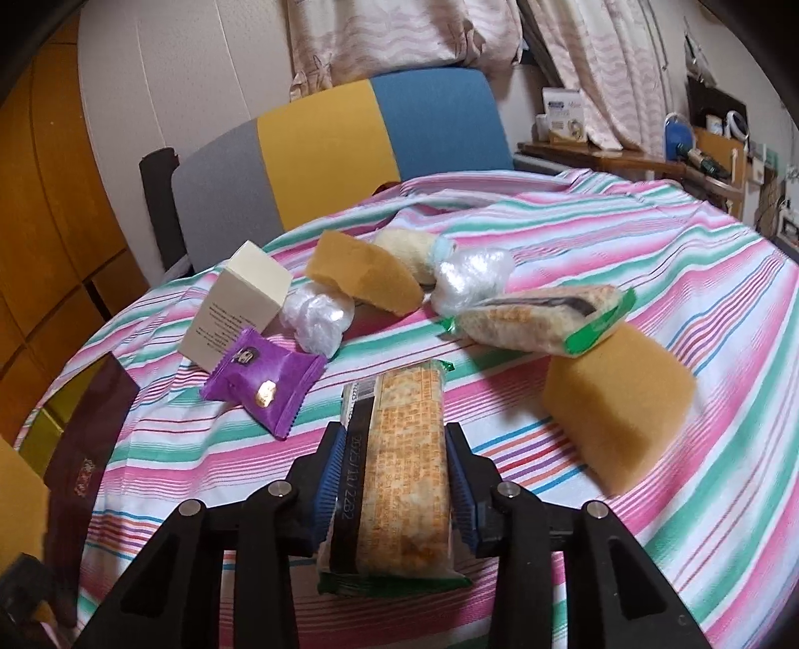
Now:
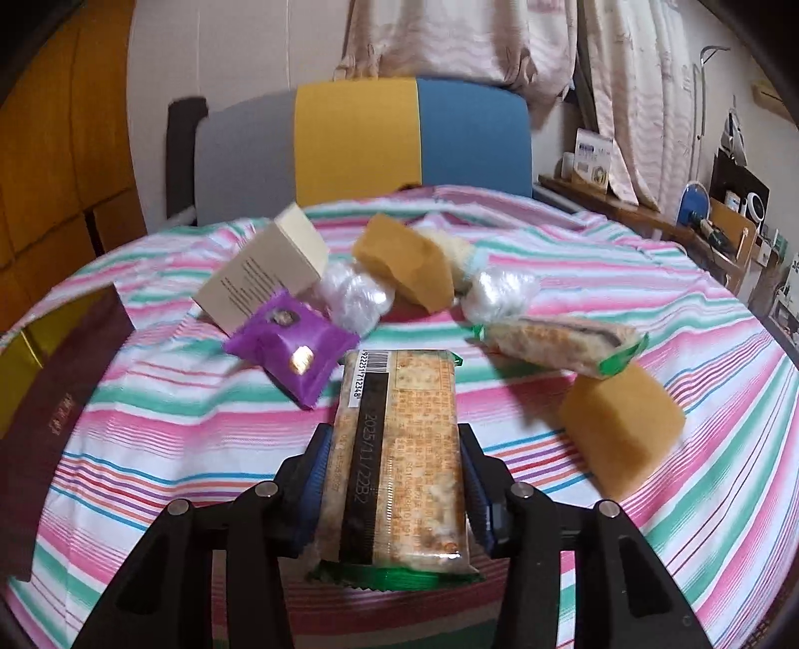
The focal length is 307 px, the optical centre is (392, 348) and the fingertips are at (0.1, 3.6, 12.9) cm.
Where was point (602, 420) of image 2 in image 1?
[587, 402]
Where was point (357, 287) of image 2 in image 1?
[314, 310]
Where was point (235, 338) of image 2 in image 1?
[209, 383]
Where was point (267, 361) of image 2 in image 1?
[241, 399]
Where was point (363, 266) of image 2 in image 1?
[322, 286]
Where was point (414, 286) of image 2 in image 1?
[366, 295]
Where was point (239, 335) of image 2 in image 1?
[212, 380]
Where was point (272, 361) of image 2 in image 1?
[244, 398]
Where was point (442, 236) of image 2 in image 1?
[401, 234]
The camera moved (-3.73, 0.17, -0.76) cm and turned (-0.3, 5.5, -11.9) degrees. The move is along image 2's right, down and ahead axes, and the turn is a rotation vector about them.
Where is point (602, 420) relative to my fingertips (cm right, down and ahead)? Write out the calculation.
Same point in image 1: (587, 402)
Lens distortion: too large to triangulate
Depth ≈ 11.4 cm
Right of the camera ≈ 9.6 cm
Down from the camera ≈ 3.3 cm
From the fingertips = (right, down, depth) - fingertips = (9.6, 3.3, 11.4) - (0.1, 3.6, 12.9) = (9.5, -0.3, -1.5) cm
Between the fingers? no
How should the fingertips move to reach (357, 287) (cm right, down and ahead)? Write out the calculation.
Same point in image 1: (314, 310)
Lens distortion: small
With the camera's turn undone = (314, 310) rotated by (0.3, -5.5, 11.9) degrees = (292, 288)
Disparity in x = 292 - 357 = -65 px
Pixels from centre = 292 - 392 = -100 px
Depth = (focal length · move right - pixels from centre · move ahead) / disparity = (307 · (-3.73) - (-100) · (-0.76)) / (-65) = (-1145.11 - 76) / (-65) = -1221.11 / (-65) = 18.8 cm
Right of the camera = (x - centre x) · depth / focal length = (357 - 392) · 18.8 / 307 = -2.1 cm
Down from the camera = (y - centre y) · depth / focal length = (287 - 348) · 18.8 / 307 = -3.7 cm
From the fingertips = (right, down, depth) - fingertips = (-2.1, -3.7, 18.8) - (0.1, 3.6, 12.9) = (-2.2, -7.3, 5.9) cm
Between the fingers? no
